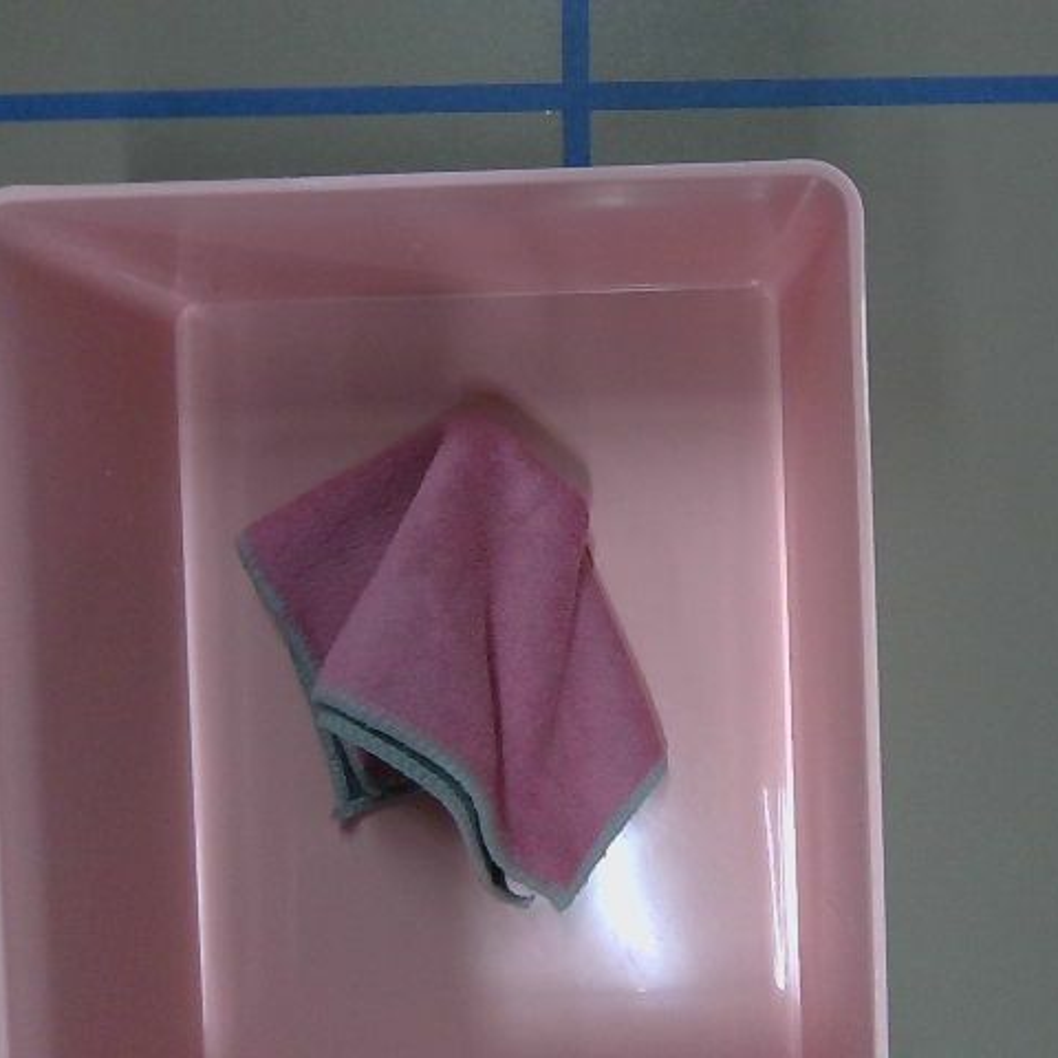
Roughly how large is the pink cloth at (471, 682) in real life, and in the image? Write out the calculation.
Physical size ≈ 17.3 cm
Edge pixels: (384, 451), (554, 903)
Size in the image = √((554 − 384)² + (903 − 451)²) = 483 px
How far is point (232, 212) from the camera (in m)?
0.29
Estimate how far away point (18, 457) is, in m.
0.29
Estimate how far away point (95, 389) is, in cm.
32.9
